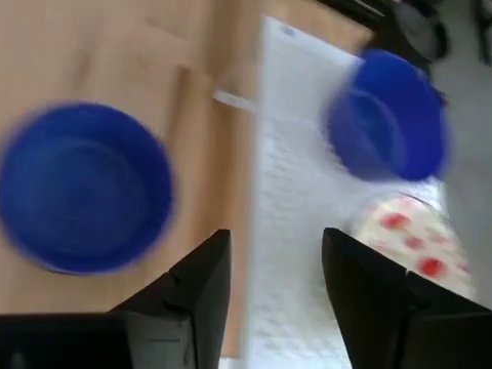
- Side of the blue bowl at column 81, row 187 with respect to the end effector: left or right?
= left
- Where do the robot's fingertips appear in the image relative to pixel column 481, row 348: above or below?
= above
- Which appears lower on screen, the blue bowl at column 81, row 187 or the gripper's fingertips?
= the gripper's fingertips
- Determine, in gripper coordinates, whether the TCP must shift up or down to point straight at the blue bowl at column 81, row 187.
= down
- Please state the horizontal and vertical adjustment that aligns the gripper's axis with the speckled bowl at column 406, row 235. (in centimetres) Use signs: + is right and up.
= (11.0, -6.9)
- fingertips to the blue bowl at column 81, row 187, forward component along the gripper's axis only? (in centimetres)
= 14.0
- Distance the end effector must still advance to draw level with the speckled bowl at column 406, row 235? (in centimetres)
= 12.7
